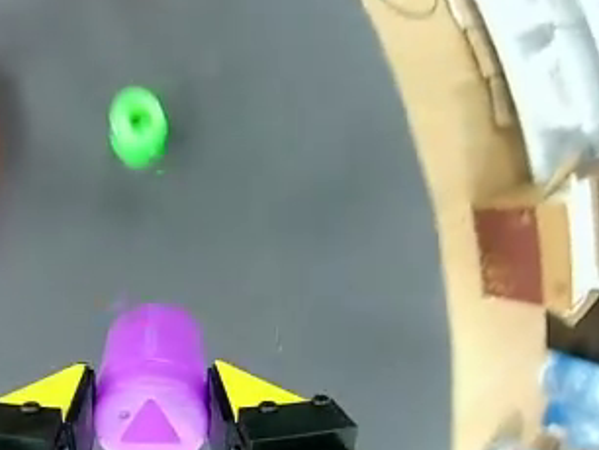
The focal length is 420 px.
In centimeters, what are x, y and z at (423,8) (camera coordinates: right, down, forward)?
(49.0, -72.7, 127.5)

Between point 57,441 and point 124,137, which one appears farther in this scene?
point 124,137

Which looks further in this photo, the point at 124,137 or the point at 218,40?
the point at 218,40

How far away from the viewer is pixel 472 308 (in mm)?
1383

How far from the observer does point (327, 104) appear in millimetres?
259

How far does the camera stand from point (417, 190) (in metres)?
0.286

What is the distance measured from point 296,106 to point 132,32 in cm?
11.0

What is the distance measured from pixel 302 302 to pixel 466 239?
1241mm

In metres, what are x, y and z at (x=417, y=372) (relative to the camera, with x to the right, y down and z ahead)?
(0.097, 0.109, 0.295)

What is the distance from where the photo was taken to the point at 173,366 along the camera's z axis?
3.96 inches

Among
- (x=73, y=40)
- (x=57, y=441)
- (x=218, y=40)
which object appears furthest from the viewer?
(x=218, y=40)

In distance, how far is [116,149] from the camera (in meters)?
0.210

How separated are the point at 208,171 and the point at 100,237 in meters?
0.072

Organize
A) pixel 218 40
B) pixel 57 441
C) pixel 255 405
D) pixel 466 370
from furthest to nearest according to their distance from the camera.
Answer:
pixel 466 370 → pixel 218 40 → pixel 255 405 → pixel 57 441

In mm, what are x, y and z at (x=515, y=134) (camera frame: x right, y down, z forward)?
(880, -334, 1449)

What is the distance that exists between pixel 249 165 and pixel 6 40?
0.168m

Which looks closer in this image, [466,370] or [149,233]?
[149,233]

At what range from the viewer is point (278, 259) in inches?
9.82

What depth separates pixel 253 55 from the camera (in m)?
0.240

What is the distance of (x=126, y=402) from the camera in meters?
0.093

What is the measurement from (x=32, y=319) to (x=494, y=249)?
136.5 centimetres

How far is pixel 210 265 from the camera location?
23.4 centimetres

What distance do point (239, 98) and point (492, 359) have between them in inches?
62.29
